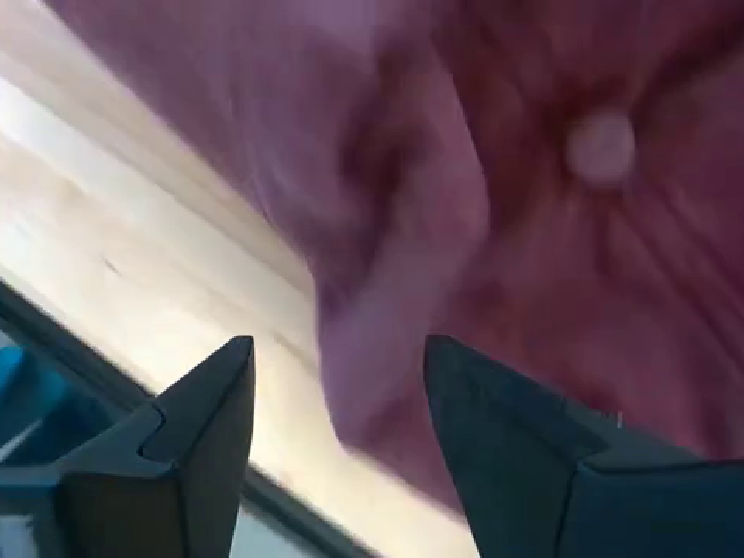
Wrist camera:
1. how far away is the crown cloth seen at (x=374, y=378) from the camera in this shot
151 mm.
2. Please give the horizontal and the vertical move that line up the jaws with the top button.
Right by 71 mm, up by 42 mm.
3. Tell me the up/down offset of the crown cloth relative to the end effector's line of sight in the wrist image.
Down by 25 mm.
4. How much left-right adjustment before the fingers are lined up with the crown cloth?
Right by 11 mm.
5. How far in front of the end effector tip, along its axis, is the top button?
45 mm.
